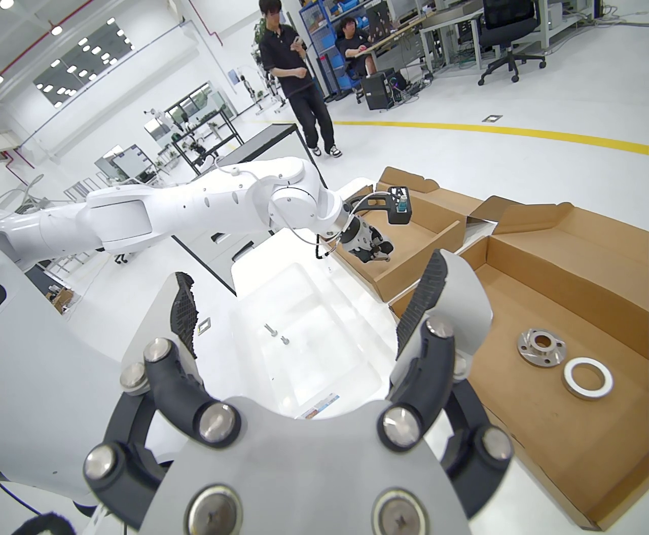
- Guess how far the spot at pixel (224, 198) is from the lens.
- 1.2 ft.
- Guess how far the spot at pixel (468, 145) is from the lens.
- 6.4 ft.
- Guess how far the spot at pixel (52, 181) is from the lens.
- 15.5 ft.
- Guess how far the spot at pixel (455, 238) is from the lens.
- 1.6 ft.
- Guess how far the spot at pixel (143, 139) is from the lens.
- 16.2 ft.
